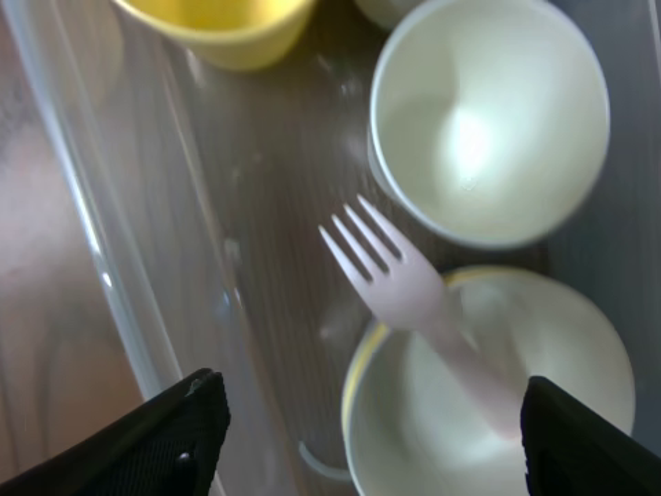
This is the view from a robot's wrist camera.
Range to the point at [284, 407] (inches)? Just the number.
Answer: 9.1
Need depth of the point at [223, 283] from the camera. Answer in inches. Just the number.
Answer: 8.7
Let me know the depth of the point at [423, 211]. Answer in inches. Just the number.
Answer: 5.2
Tell me which of the point at [526, 453] and the point at [333, 328] sits nearer to the lens.
Answer: point at [526, 453]
how far the point at [234, 157] from the point at [223, 283]
Answer in inches. Just the number.
Answer: 2.4
Tell me if the point at [234, 157] is nearer to the camera than 3.6 inches.
Answer: No
